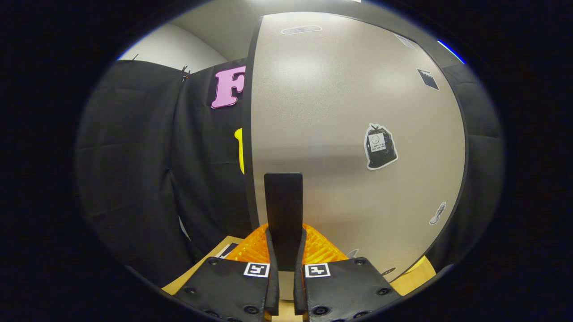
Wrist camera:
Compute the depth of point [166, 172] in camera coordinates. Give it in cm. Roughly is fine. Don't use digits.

Sixty-nine centimetres

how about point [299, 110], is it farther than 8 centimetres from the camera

Yep

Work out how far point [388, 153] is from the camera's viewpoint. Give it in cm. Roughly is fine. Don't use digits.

Thirteen centimetres

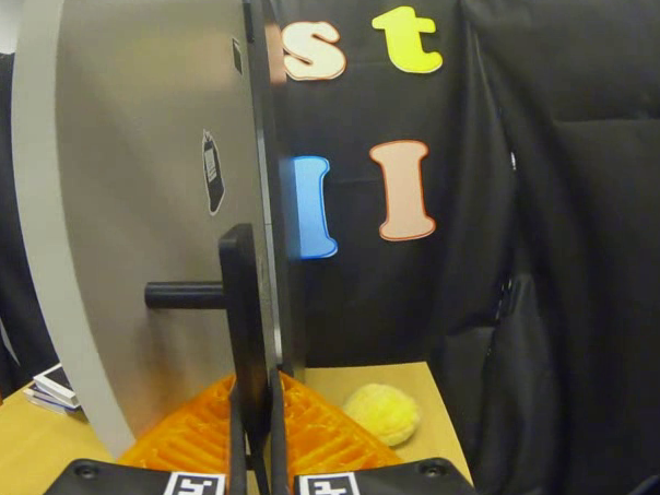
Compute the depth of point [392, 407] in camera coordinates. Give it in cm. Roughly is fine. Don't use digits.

Sixty-one centimetres

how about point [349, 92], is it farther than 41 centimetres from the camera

Yep

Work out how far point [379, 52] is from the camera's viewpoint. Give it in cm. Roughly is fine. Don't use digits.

Eighty-seven centimetres

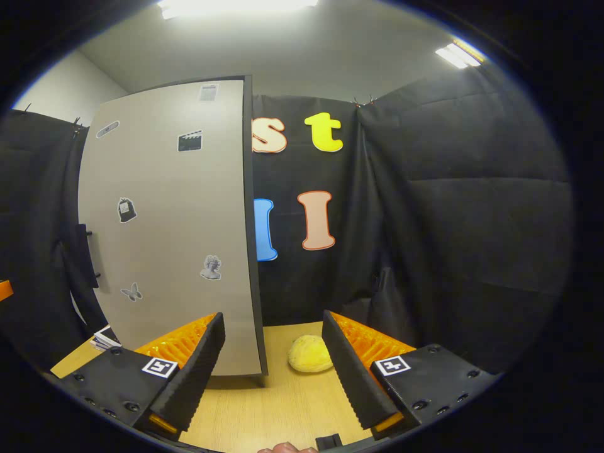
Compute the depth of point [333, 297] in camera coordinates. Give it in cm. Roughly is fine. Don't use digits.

One hundred one centimetres

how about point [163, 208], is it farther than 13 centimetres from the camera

Yep

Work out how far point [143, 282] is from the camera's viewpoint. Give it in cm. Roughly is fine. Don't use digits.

Twenty-five centimetres

